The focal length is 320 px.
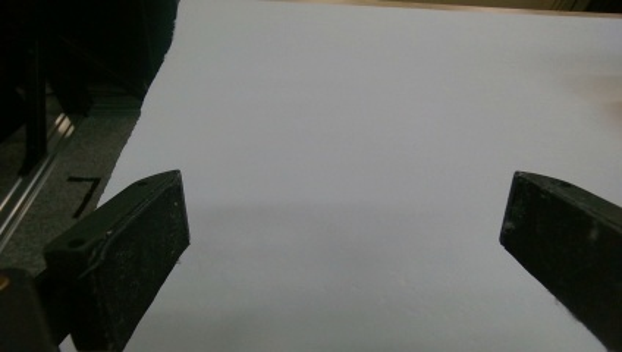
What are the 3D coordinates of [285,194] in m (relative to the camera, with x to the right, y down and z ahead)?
(-0.017, 0.012, 0.204)

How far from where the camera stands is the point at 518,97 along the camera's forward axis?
0.31 metres

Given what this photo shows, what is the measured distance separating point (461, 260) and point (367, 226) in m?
0.06

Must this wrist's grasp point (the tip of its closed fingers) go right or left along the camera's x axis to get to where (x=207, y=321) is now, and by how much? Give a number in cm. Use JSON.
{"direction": "left", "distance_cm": 5.8}

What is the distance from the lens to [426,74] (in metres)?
0.33

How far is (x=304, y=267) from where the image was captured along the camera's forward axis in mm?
171

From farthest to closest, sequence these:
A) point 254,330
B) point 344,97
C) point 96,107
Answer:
1. point 96,107
2. point 344,97
3. point 254,330

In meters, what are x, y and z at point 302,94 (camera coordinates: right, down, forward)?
(-0.007, -0.073, 0.285)

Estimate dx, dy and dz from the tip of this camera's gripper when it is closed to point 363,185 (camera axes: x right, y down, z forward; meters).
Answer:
(0.025, 0.004, 0.103)

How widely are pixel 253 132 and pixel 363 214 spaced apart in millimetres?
107

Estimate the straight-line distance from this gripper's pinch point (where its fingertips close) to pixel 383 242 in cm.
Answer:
8.7

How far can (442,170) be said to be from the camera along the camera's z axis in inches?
9.01

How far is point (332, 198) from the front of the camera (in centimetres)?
20.4

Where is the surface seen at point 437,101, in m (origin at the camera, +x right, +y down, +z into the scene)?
(0.117, -0.069, 0.293)

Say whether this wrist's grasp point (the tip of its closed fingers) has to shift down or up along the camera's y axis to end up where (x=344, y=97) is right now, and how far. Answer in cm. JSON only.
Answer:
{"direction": "up", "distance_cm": 7.3}

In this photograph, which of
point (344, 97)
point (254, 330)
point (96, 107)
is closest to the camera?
point (254, 330)

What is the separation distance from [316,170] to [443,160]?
0.319 ft

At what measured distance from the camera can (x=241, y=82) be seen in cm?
29.0

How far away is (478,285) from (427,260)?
0.093 feet

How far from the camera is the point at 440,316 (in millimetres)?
157

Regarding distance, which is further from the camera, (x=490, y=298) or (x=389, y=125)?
(x=389, y=125)

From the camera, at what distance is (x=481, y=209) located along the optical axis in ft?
0.68

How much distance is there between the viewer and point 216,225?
18.5cm

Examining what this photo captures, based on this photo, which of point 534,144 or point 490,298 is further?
point 534,144

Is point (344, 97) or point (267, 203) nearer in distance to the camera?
point (267, 203)

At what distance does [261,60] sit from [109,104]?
3.588 feet
